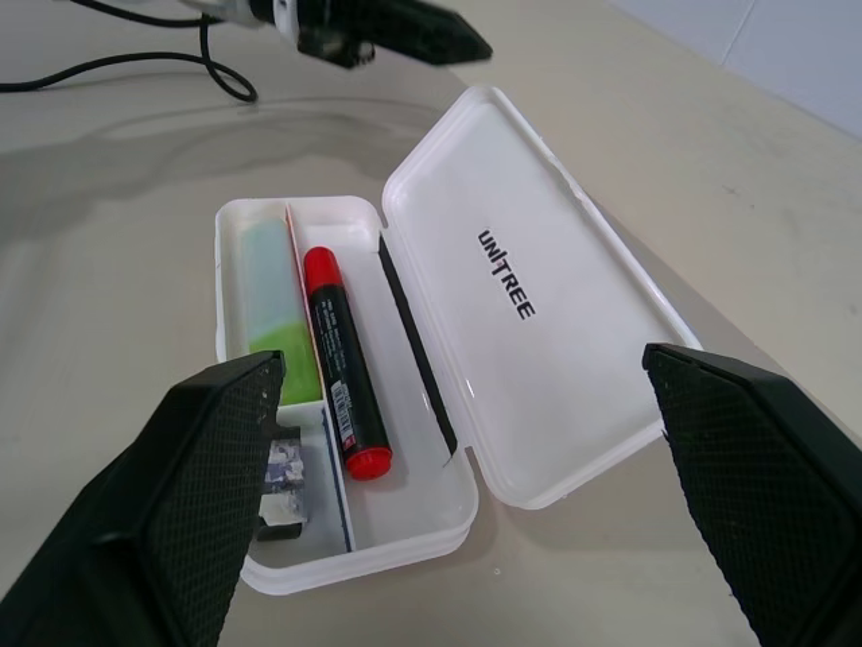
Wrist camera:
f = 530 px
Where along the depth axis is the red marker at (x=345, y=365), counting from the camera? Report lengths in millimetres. Approx. 234 mm
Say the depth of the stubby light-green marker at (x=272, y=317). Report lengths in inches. Approx. 9.7 in
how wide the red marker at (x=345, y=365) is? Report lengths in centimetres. Approx. 1.9 cm
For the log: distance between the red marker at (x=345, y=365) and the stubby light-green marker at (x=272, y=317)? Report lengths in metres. Approx. 0.044 m
